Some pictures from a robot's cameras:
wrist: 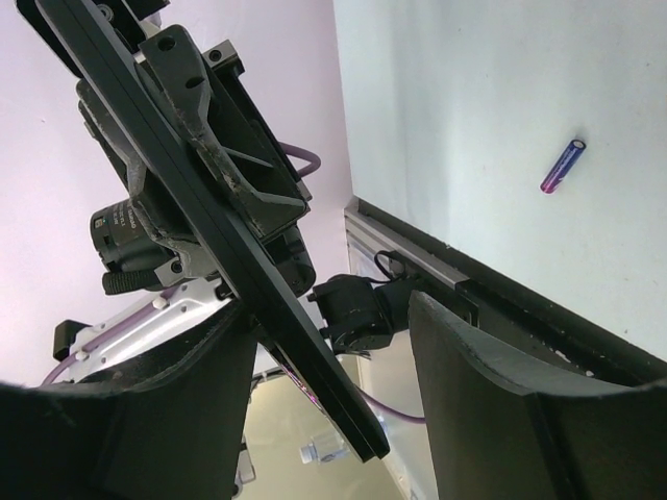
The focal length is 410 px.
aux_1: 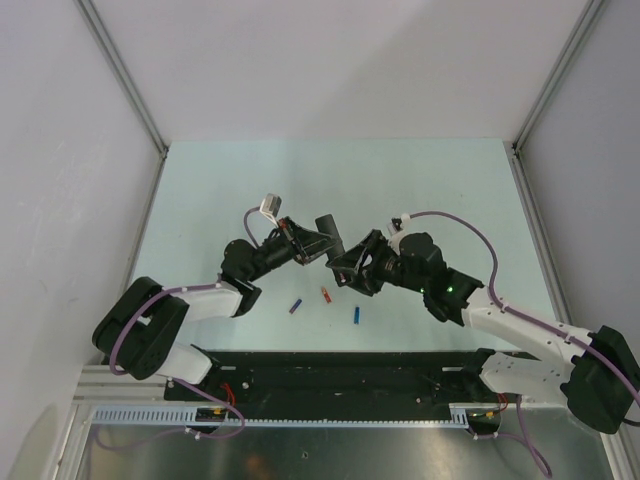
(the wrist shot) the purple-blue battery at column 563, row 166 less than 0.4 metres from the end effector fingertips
yes
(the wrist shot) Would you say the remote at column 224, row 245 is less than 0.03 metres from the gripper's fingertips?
no
